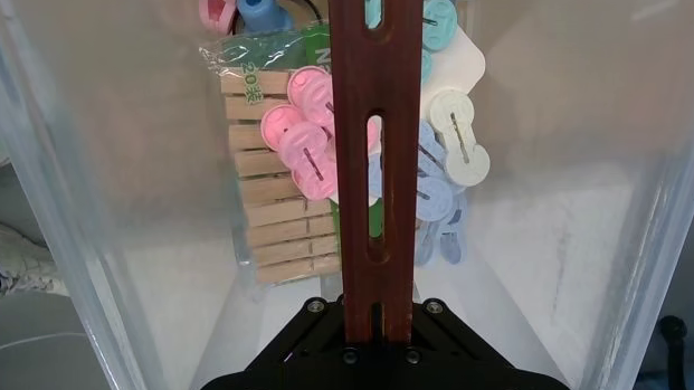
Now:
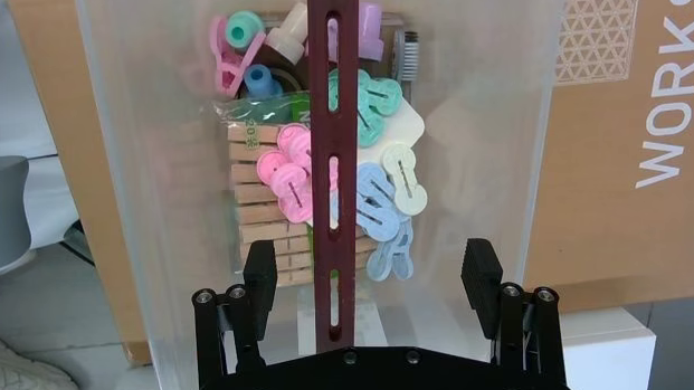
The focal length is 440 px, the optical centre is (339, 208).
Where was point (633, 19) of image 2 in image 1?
out of view
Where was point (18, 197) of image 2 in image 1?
out of view
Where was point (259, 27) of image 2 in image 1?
out of view
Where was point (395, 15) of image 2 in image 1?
out of view
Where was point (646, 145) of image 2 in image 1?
out of view
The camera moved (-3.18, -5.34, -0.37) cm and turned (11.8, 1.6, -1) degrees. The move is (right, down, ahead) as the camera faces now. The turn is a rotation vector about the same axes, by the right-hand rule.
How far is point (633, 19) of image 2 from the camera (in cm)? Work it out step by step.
Match in image 1: out of view, so can't triangulate
Estimated depth: about 33.0 cm
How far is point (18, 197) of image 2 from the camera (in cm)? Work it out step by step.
Match in image 1: out of view, so can't triangulate
Estimated depth: about 36.9 cm
